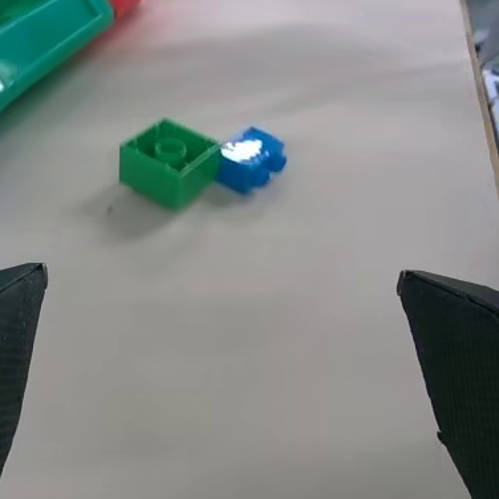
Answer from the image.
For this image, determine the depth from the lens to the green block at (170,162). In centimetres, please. 22.0 cm
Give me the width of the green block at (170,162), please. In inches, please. 1.6 in
